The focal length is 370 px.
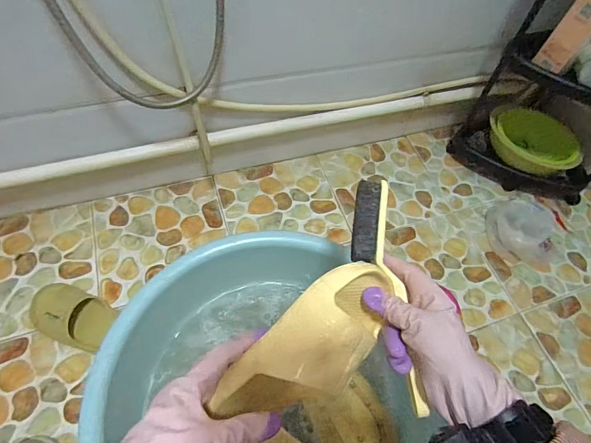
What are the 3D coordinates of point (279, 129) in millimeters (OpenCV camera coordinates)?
(-42, -253, 1025)

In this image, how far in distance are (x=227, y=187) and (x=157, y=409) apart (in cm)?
74.4

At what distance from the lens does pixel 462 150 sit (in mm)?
1081

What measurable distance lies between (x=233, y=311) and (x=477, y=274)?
0.624 meters

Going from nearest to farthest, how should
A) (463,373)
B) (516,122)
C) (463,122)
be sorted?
(463,373) < (516,122) < (463,122)

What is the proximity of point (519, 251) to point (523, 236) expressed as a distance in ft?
0.132

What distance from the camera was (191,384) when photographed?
326 millimetres

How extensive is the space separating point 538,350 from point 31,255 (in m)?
1.173

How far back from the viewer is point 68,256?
89.7cm

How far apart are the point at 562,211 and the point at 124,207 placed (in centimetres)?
117.1

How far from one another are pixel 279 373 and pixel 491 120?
937 mm

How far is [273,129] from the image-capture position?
40.15 inches

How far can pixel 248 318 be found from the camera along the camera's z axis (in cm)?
64.7

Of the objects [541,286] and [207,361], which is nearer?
[207,361]

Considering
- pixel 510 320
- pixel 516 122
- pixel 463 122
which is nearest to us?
pixel 510 320

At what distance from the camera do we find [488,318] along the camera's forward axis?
842 mm

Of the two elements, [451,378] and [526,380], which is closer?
[451,378]

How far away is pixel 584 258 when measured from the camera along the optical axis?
0.911m

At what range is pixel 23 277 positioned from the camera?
2.848 ft

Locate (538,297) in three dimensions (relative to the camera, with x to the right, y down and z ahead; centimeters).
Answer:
(59.0, 18.4, 87.1)

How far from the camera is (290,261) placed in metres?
0.673

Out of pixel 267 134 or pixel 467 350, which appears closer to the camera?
pixel 467 350

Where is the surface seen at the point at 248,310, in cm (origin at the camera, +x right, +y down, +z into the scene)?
(-8.0, 15.2, 64.8)
